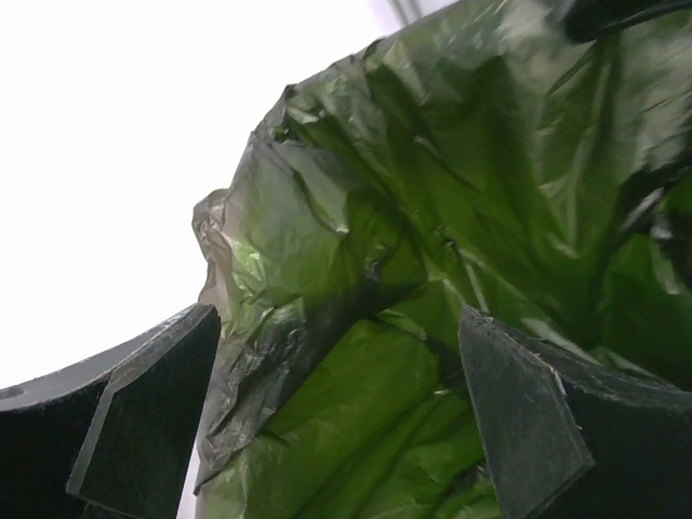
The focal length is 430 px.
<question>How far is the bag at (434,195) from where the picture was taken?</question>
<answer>26.2 centimetres from the camera.</answer>
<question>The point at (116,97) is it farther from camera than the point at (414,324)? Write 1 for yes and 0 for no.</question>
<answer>1</answer>
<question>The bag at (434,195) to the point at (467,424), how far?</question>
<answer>~14.1 centimetres</answer>
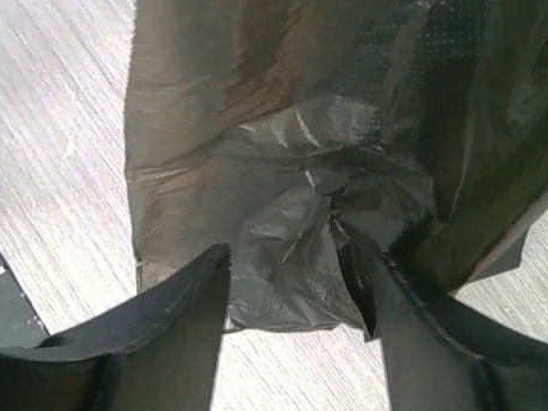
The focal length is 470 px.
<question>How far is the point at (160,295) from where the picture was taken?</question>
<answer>10.5 centimetres from the camera.</answer>
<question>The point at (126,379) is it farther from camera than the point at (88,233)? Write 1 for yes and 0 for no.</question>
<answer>0</answer>
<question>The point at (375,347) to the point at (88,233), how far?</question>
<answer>~25.4 centimetres</answer>
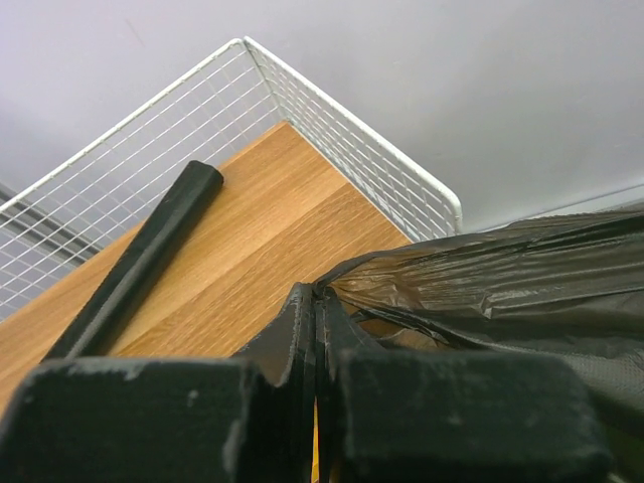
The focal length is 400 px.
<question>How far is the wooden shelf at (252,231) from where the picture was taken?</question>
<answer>26.2 centimetres from the camera.</answer>
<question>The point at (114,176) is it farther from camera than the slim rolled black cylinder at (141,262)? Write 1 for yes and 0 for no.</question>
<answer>1</answer>
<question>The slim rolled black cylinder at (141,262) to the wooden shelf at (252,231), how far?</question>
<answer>~7.2 centimetres</answer>
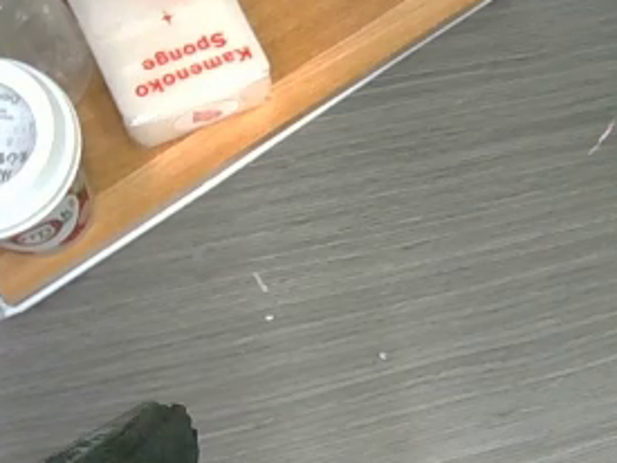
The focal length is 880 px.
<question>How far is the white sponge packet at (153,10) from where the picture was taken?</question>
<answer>43.0 centimetres from the camera.</answer>
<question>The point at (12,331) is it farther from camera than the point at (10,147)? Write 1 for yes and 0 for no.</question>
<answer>1</answer>
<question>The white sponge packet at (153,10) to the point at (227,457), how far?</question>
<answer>~20.6 centimetres</answer>
